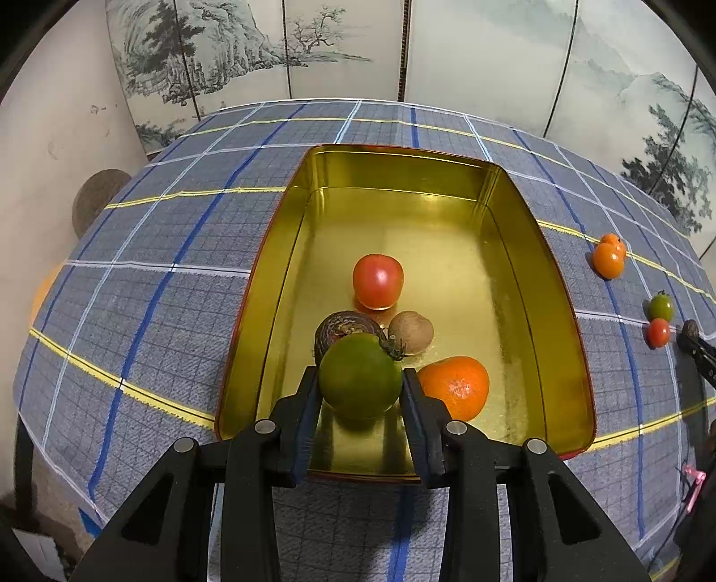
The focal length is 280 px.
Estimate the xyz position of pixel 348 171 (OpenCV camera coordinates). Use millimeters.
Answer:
(-9, -118, 229)

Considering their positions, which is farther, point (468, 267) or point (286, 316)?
point (468, 267)

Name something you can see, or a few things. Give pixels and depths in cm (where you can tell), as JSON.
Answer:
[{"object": "gold tin", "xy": [555, 286], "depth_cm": 13.8}, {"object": "red tomato", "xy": [378, 281], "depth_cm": 15.7}, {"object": "painted folding screen", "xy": [492, 53]}, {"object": "dark purple fruit", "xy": [342, 329]}, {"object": "green tomato", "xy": [360, 376], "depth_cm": 9.7}, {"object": "orange", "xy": [456, 387], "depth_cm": 11.9}]

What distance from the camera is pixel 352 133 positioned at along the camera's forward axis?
0.33 m

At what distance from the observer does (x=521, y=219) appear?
0.583 feet

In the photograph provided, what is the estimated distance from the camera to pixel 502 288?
7.38 inches

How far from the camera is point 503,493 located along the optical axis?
11.1cm

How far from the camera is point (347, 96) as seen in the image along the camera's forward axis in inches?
29.81

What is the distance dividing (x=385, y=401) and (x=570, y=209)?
0.35 m

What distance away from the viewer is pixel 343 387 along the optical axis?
0.10 meters

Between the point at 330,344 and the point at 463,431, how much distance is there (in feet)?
0.27

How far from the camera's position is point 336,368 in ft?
0.33

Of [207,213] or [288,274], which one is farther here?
[207,213]

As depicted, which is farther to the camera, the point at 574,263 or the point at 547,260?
the point at 574,263

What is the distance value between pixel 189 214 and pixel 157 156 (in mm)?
269

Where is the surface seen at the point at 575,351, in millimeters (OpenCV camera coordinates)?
(117, 26, 114)

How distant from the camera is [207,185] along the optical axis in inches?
10.47

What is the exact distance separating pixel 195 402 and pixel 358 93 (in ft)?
3.18
